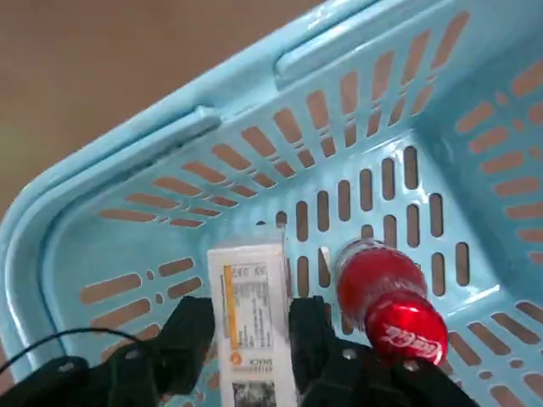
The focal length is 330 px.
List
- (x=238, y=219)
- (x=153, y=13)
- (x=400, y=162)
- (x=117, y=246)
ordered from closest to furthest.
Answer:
(x=117, y=246) → (x=400, y=162) → (x=238, y=219) → (x=153, y=13)

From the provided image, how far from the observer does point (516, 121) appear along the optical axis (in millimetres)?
202

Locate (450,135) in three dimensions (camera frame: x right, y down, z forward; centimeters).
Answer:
(14.8, -6.0, 27.2)

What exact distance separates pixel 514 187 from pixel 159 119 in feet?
0.79

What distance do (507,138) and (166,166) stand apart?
0.22 metres

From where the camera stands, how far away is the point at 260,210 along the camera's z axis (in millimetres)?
317

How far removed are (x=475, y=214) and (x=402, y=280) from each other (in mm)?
177

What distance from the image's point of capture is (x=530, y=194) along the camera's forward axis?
22.0 cm

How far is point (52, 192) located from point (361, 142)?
22.7 centimetres

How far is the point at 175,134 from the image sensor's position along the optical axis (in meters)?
0.15

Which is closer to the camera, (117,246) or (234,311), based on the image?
(234,311)

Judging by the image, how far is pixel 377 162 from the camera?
299mm

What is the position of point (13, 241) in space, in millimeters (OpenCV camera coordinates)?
(-127, 17, 158)

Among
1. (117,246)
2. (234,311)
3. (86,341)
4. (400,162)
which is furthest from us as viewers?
(400,162)

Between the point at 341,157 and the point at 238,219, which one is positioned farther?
the point at 238,219

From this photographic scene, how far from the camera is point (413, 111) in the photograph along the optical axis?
26.2 cm

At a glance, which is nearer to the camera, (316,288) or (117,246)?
(117,246)

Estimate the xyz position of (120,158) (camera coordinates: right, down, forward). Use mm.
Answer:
(-71, -22, 151)

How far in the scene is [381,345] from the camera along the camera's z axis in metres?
0.12

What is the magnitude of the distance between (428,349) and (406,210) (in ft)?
0.65

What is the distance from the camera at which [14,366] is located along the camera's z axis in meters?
0.16

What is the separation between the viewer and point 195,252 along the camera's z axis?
1.036 feet

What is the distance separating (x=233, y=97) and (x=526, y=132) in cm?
17.9
